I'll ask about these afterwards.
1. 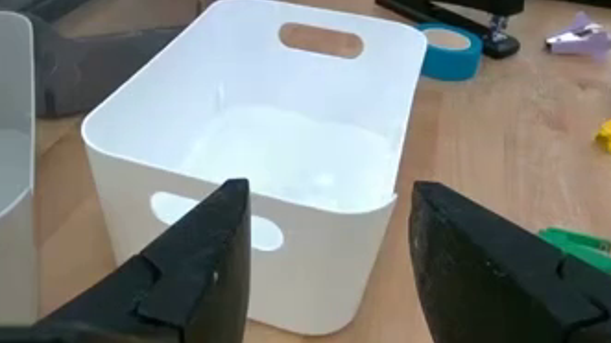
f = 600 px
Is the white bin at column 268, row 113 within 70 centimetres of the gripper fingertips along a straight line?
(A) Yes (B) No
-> A
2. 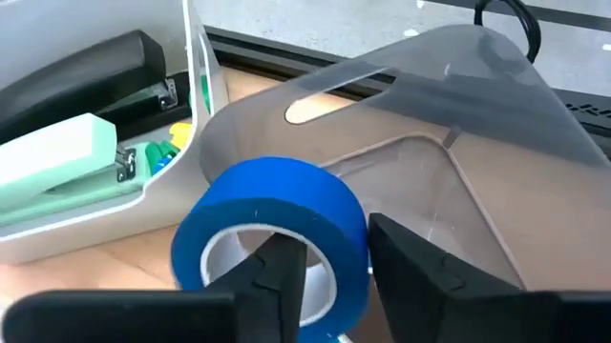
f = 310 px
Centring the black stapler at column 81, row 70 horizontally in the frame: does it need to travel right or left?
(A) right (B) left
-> A
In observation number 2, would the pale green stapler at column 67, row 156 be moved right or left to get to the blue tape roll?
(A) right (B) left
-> A
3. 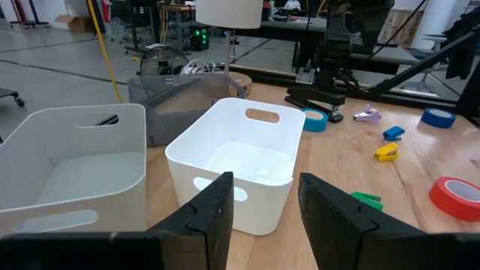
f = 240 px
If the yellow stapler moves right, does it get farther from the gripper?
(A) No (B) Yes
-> B
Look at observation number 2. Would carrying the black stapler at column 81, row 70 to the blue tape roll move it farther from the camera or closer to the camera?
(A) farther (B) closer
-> B
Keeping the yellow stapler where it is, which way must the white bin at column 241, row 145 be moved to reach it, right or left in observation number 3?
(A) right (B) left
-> A
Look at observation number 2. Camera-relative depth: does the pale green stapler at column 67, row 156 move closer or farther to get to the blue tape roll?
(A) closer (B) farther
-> A
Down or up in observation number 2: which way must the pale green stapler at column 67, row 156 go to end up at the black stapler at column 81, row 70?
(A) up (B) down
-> A
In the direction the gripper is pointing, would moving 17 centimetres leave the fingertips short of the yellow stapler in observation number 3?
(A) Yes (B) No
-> A
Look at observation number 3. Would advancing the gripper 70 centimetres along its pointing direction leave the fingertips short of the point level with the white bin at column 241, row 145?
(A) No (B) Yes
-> A
